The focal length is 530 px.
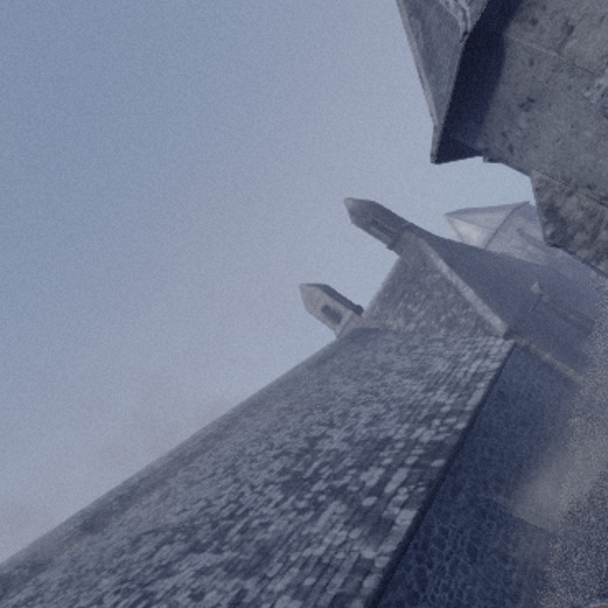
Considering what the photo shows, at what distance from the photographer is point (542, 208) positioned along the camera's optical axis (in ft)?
41.3

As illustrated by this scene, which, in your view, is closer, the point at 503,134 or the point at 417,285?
the point at 503,134

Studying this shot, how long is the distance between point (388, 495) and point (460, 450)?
2.83 m

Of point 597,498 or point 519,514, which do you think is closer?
point 597,498

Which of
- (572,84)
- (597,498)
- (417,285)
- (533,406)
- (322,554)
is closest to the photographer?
(322,554)

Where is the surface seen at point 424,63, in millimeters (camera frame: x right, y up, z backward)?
(2670, 5637, -13100)

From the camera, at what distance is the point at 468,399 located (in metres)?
15.7

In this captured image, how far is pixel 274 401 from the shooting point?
67.4ft

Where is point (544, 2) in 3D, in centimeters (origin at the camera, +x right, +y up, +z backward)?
(402, 521, -1004)

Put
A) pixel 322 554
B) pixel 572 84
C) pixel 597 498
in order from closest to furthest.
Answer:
pixel 322 554 < pixel 572 84 < pixel 597 498

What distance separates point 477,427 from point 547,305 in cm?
1409

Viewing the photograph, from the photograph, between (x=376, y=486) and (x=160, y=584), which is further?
(x=376, y=486)

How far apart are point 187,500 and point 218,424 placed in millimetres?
5636

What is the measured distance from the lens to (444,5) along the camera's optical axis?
11.2 metres

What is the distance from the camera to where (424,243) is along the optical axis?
27092 mm

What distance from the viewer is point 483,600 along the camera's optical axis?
9691 mm

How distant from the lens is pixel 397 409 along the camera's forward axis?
16143 mm

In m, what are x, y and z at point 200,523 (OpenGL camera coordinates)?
(-2.49, -5.13, -12.04)

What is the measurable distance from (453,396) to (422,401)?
87cm

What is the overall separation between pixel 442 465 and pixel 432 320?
13.6 metres

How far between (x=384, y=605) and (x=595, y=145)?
9.23 m

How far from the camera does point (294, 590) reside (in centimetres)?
879

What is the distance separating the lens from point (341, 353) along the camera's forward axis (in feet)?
83.2
